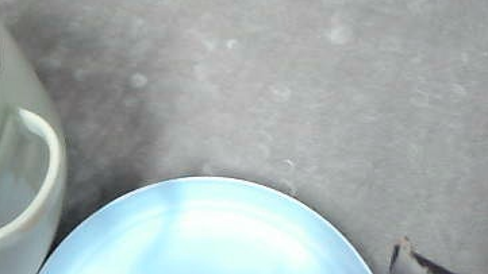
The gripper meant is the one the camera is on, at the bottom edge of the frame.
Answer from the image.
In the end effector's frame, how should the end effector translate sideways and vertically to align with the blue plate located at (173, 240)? 0.003 metres left / 0.114 metres down
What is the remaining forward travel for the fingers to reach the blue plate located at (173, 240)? Approximately 0.204 metres
